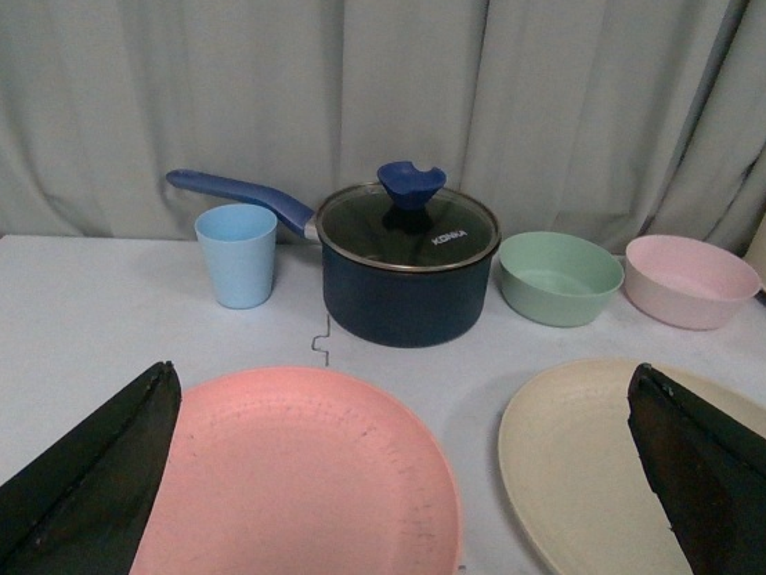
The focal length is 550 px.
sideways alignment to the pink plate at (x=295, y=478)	Left 4 centimeters
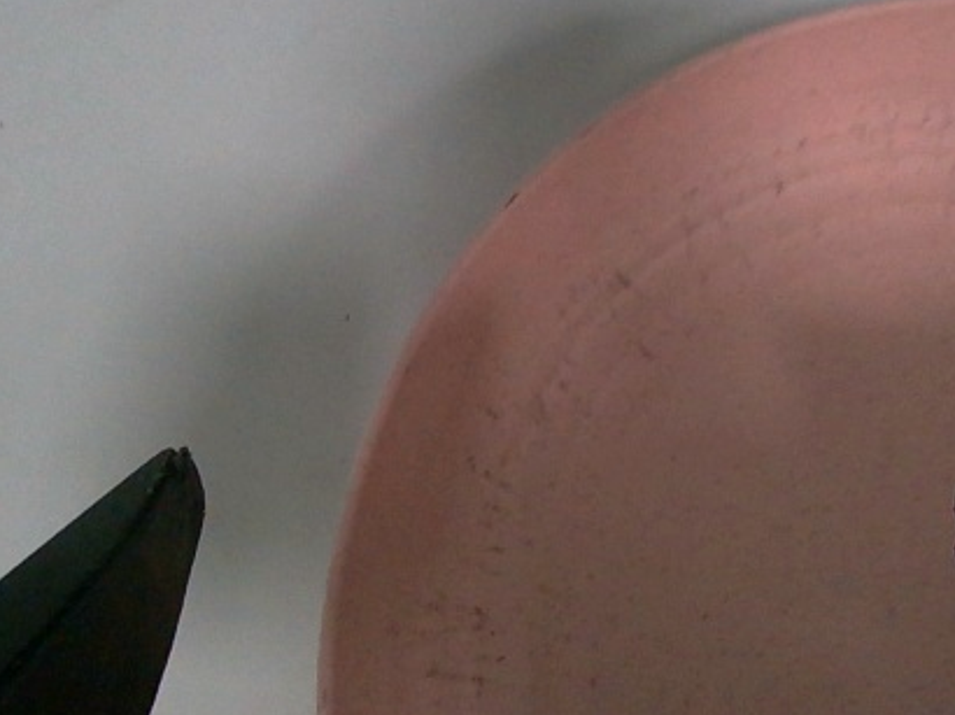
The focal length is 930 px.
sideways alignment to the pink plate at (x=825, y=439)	Right 6 centimeters
